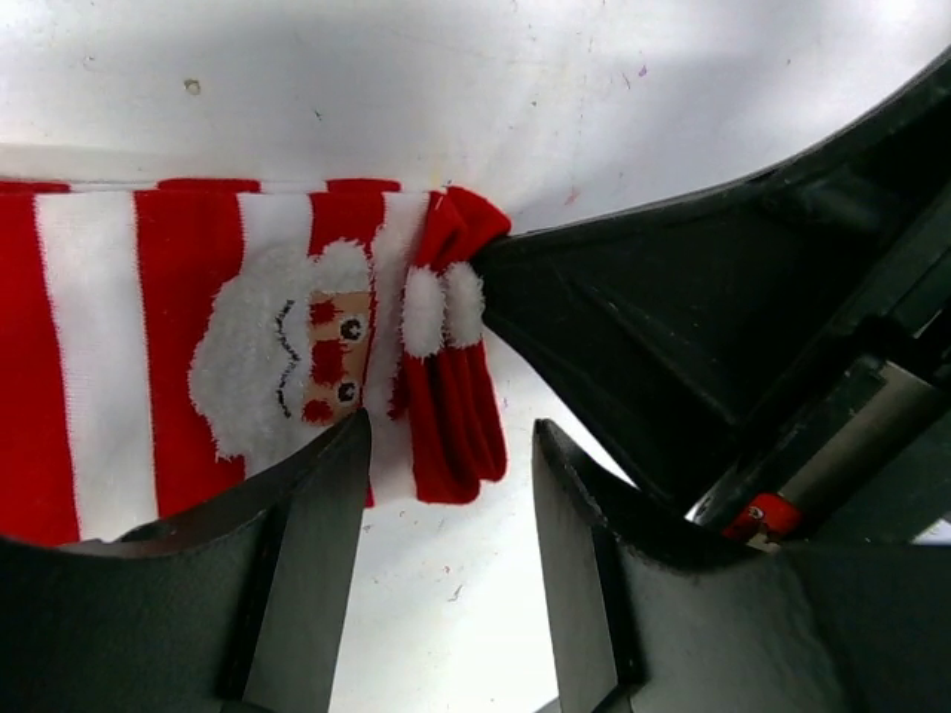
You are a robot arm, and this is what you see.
- the fabric near (196, 323) lateral side: Left.
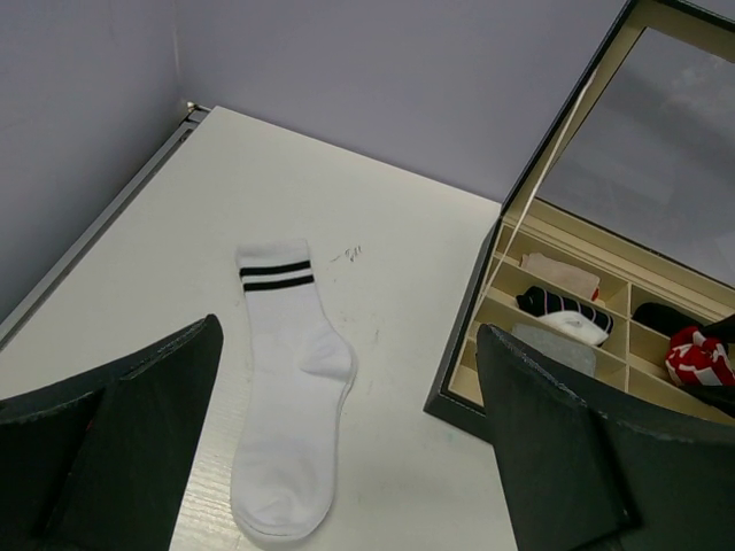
- the fabric near (567, 276) lateral side: Right.
